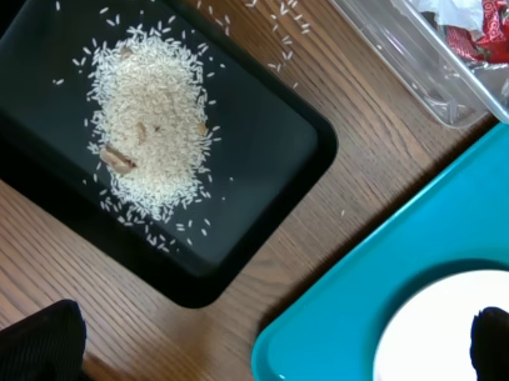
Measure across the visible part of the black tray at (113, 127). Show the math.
True size ~ 20.6 cm
Opposite edges: (52, 214), (195, 12)
Apparent size = sqrt((195 - 52)**2 + (214 - 12)**2) = 247 px
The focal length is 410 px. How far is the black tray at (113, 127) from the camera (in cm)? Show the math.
Distance from the camera = focal length * true size / apparent size = 410 * 20.6 / 247 = 34.2 cm
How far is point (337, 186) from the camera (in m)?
0.348
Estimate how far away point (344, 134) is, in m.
0.339
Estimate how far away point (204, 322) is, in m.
0.369
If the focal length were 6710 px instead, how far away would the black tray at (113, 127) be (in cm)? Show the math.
Distance from the camera = focal length * true size / apparent size = 6710 * 20.6 / 247 = 559.6 cm
